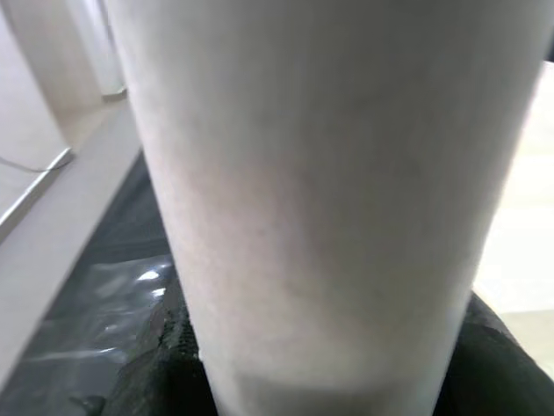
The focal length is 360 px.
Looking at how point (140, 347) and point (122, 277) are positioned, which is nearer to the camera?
point (140, 347)

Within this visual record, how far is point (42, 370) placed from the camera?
0.635 ft

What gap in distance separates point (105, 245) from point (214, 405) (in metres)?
0.247

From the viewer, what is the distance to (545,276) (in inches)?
6.68

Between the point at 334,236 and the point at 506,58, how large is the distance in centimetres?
3.3

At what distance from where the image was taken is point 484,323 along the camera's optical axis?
68mm

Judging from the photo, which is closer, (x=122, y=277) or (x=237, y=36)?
(x=237, y=36)

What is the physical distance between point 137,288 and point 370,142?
22.2 cm

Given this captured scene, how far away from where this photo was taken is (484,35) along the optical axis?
0.045 metres

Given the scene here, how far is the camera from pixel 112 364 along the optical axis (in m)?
0.190

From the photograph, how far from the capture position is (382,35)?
4.3 cm

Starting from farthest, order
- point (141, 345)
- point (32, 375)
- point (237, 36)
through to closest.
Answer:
1. point (32, 375)
2. point (141, 345)
3. point (237, 36)

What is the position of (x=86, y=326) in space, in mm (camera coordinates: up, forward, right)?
(-71, 214, -114)

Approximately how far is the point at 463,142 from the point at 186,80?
0.127 ft

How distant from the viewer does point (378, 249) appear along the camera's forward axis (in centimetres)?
5.3

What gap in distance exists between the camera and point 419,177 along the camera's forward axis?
49 millimetres

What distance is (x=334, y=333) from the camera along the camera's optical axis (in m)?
0.058

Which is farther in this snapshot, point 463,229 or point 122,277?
point 122,277

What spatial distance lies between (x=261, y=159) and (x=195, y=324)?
3.0cm

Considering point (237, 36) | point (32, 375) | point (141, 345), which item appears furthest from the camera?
point (32, 375)

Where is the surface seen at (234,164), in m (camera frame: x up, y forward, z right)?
(0.006, 0.050, -0.006)

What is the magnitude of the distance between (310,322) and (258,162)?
0.087ft

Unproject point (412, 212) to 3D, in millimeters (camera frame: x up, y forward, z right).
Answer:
(-1, 51, 19)
